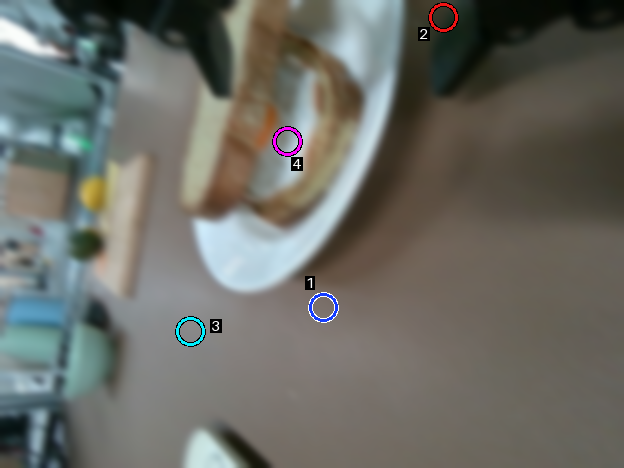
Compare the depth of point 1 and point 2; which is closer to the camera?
Point 2 is closer to the camera.
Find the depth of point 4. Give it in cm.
Maybe 19.8 centimeters.
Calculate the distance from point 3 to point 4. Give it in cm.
About 24.9 centimeters, straight-line.
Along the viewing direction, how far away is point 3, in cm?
Roughly 37.1 centimeters from the viewpoint.
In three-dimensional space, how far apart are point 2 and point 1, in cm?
roughly 15.9 centimeters
